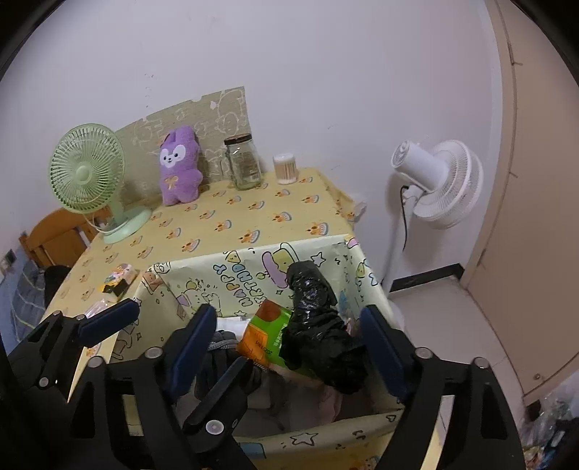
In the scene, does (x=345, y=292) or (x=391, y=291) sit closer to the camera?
(x=345, y=292)

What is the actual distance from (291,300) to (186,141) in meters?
0.532

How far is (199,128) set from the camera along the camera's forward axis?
1.786 ft

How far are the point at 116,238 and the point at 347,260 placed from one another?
22.44 inches

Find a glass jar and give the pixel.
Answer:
(246,166)

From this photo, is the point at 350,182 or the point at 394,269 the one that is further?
the point at 394,269

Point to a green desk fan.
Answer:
(91, 173)

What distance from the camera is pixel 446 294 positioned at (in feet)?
3.335

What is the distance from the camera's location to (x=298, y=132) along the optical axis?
587mm

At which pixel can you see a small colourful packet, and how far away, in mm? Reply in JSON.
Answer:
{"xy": [119, 280], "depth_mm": 296}

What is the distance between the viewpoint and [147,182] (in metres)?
0.614

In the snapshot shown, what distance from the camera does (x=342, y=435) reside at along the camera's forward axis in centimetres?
7.1

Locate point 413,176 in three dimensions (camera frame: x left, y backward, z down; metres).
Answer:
(-0.344, -0.518, -0.198)

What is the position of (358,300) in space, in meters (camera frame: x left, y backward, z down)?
(-0.053, -0.160, 0.039)

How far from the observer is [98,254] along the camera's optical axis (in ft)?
1.385

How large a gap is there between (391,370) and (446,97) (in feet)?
2.903

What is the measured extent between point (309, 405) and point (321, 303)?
93 millimetres

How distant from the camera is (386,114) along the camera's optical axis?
554 millimetres

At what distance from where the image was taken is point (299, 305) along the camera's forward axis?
6.07 inches

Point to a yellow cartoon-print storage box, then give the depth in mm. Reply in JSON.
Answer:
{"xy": [246, 267], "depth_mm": 190}

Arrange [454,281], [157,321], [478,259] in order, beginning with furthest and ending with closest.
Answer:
[454,281] > [478,259] > [157,321]

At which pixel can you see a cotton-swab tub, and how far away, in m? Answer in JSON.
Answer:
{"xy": [286, 168], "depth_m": 0.528}

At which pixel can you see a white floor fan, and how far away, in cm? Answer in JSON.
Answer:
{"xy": [438, 184], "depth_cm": 50.0}
